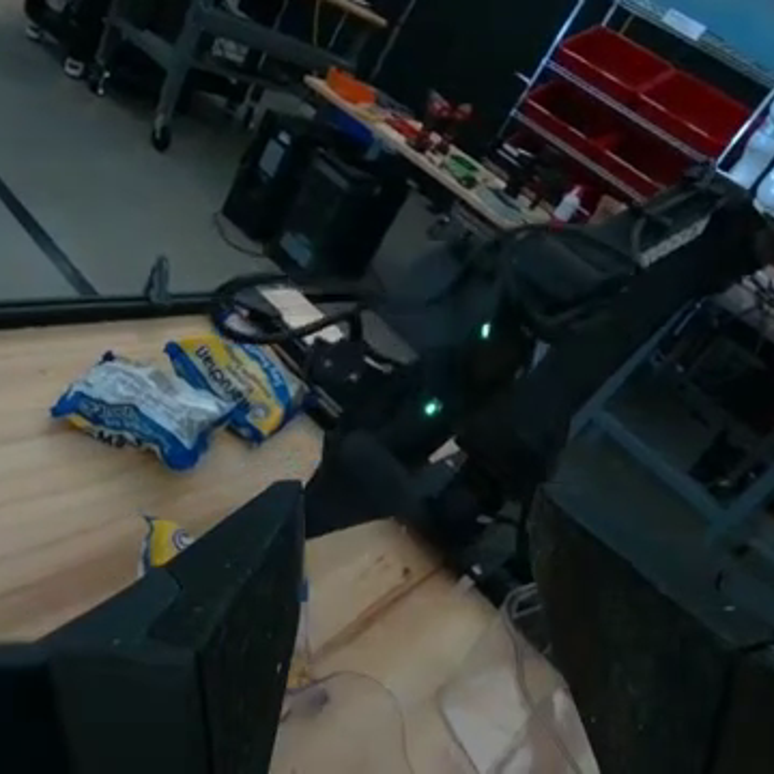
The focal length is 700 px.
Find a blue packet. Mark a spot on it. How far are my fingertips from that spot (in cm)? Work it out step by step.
Where the fingertips would meet: at (426, 514), depth ≈ 11.0 cm
Blue packet: at (130, 400), depth ≈ 55.7 cm
Ahead = object depth - fingertip depth = 55.7 - 11.0 = 44.7 cm
Right of the fingertips ≈ -19.6 cm
Down from the fingertips ≈ -1.3 cm
Distance = √(ahead² + right² + down²) = √(44.7² + (-19.6)² + (-1.3)²) = 48.8 cm
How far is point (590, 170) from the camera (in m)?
4.07
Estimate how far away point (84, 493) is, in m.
0.52
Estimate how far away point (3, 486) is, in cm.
48.9
